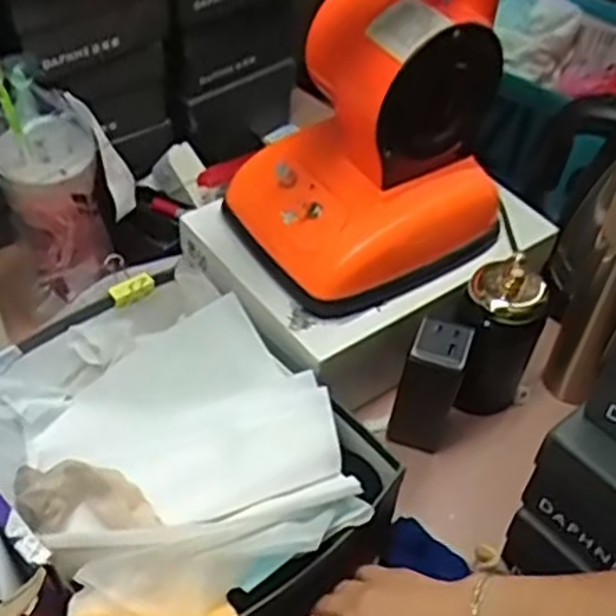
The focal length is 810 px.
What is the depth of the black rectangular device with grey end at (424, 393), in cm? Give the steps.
Endpoints: (450, 321), (411, 448)
True span: about 12.0 cm
Apparent span = sqrt((450 - 411)^2 + (448 - 321)^2) = 133 px
Distance from the camera = focal length * true span / apparent span = 810 * 12.0 / 133 = 73.1 cm
